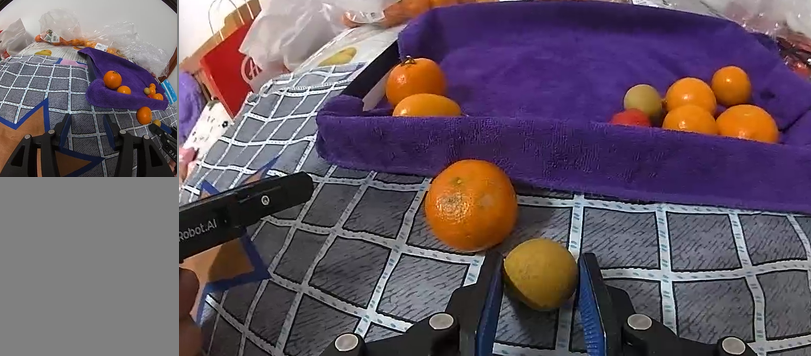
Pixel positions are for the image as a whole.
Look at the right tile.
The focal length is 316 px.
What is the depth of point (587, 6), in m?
0.275
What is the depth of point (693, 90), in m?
0.169
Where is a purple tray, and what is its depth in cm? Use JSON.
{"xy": [585, 172], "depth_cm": 14.9}
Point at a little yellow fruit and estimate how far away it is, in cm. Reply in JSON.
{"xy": [540, 279], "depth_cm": 10.2}
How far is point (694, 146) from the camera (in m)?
0.133
